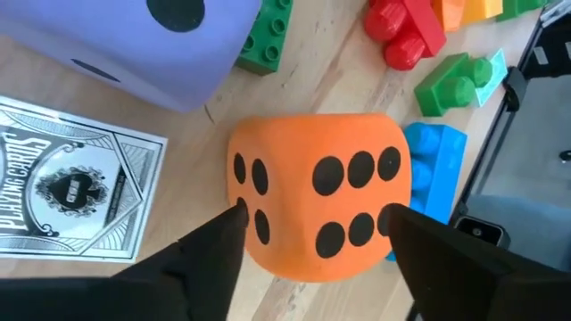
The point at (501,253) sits 7 centimeters from the camera.
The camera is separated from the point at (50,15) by 8 centimeters.
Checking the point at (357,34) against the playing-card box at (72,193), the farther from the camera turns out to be the point at (357,34).
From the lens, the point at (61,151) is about 12 centimeters away.
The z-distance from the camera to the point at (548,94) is 225 centimeters.
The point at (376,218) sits 14 centimeters from the camera.
